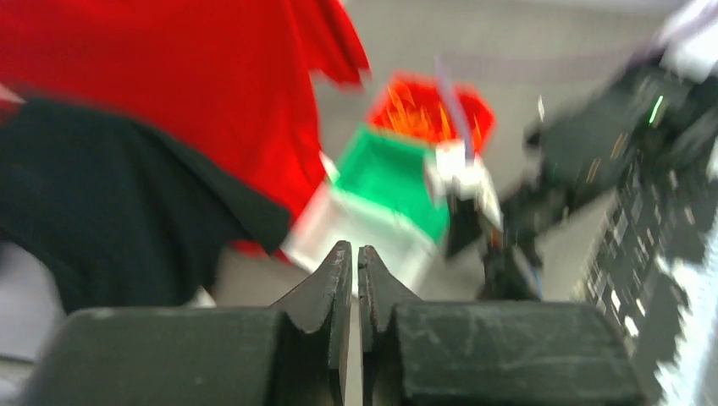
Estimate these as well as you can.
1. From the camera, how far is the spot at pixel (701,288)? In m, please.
Looks like 0.446 meters.
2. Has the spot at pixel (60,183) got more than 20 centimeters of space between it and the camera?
Yes.
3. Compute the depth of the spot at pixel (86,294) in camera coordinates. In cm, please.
Depth: 57.2 centimeters.
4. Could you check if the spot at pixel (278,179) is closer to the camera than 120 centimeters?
Yes.
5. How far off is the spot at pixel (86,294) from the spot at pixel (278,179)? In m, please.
That's roughly 0.353 meters.
